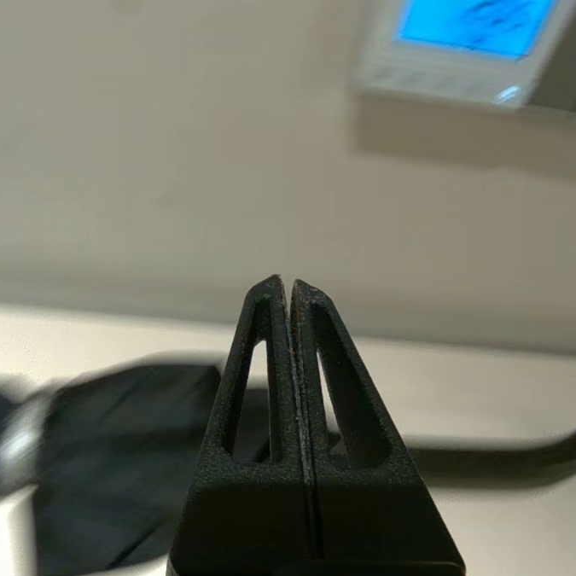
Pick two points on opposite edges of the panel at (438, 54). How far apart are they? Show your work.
Real span ≈ 9.4 cm
Edge pixels: (360, 54), (550, 54)
Span in the image = 550 - 360 = 190 px
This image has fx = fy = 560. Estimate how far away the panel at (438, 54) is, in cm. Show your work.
Distance = focal length * real span / span in the image = 560 * 9.4 / 190 = 27.7 cm
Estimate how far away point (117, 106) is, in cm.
30.5
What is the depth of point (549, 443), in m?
0.329
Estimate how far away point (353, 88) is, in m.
0.299
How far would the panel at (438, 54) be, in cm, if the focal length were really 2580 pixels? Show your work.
Distance = focal length * real span / span in the image = 2580 * 9.4 / 190 = 127.6 cm
